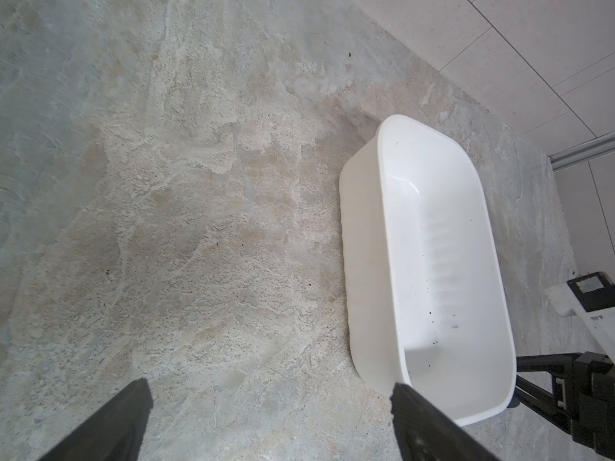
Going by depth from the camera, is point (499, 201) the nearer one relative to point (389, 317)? no
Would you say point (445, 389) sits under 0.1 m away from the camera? no
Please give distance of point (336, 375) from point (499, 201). Close to 0.462 m.
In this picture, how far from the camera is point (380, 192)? I'd say 0.229 m.
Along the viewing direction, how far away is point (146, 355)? 0.159 m from the camera.
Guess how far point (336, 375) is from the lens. Point (336, 375) sits about 0.238 m away.
